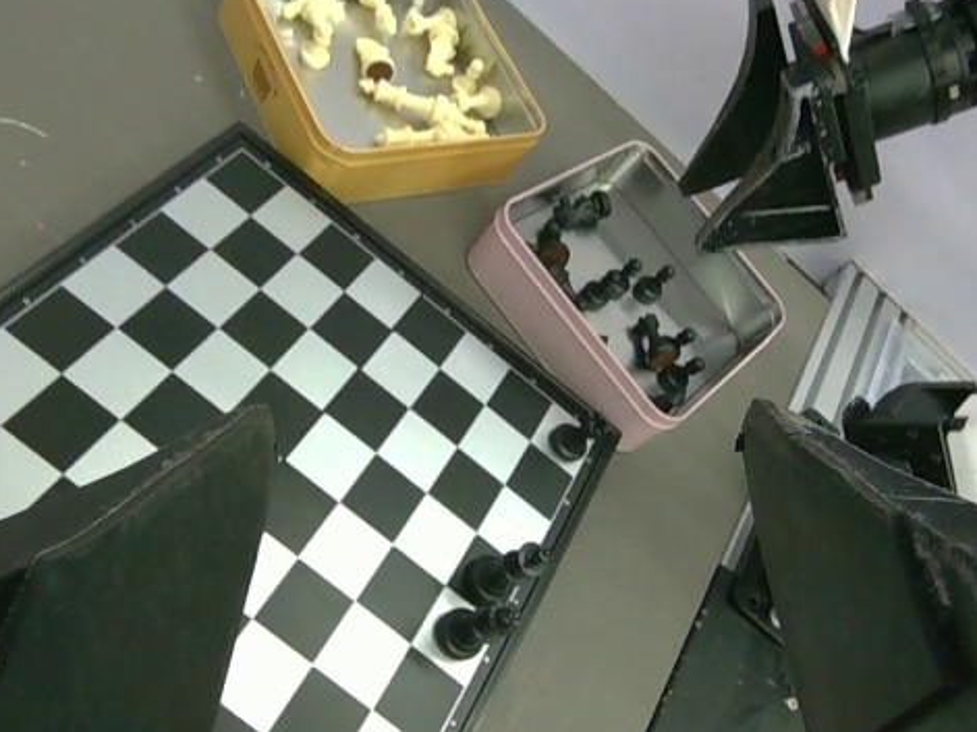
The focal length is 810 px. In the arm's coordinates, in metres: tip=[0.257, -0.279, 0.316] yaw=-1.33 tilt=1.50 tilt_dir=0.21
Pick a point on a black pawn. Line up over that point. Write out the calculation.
Black pawn: at (463, 631)
Spot straight below the gripper: (230, 692)
Gap right in the picture ≈ 0.105 m
Gap up in the picture ≈ 0.036 m
Picture right, in the arm's axes = (cos(yaw), sin(yaw)) = (cos(-1.33), sin(-1.33)) = (0.238, -0.971)
Picture up, in the arm's axes = (-sin(yaw), cos(yaw)) = (0.971, 0.238)
Move = gap right × picture right + gap up × picture up = 0.105 × (0.238, -0.971) + 0.036 × (0.971, 0.238) = (0.060, -0.093) m
Target = tip + move = (0.257, -0.279) + (0.060, -0.093) = (0.317, -0.372) m
Length of the move = √(0.060² + (-0.093)²) = 0.111 m
Lined up already (within 0.02 m)? 0.111 ≥ 0.02, so no
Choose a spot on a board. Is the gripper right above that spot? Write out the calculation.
Board: at (233, 289)
Spot straight below the gripper: (230, 692)
Gap right in the picture ≈ -0.041 m
Gap up in the picture ≈ 0.203 m
Picture right, in the arm's axes = (cos(yaw), sin(yaw)) = (cos(-1.33), sin(-1.33)) = (0.238, -0.971)
Picture up, in the arm's axes = (-sin(yaw), cos(yaw)) = (0.971, 0.238)
Move = gap right × picture right + gap up × picture up = -0.041 × (0.238, -0.971) + 0.203 × (0.971, 0.238) = (0.187, 0.088) m
Target = tip + move = (0.257, -0.279) + (0.187, 0.088) = (0.444, -0.191) m
Length of the move = √(0.187² + 0.088²) = 0.207 m
Lined up (within 0.02 m)? 0.207 ≥ 0.02, so no
